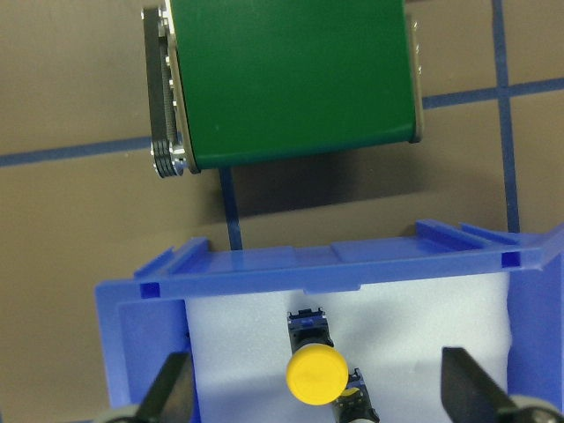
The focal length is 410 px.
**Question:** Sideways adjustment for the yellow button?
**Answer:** 1.0 centimeters right

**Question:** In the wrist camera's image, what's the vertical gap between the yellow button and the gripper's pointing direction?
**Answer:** 5.2 centimeters down

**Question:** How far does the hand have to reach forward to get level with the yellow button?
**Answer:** 9.0 centimeters

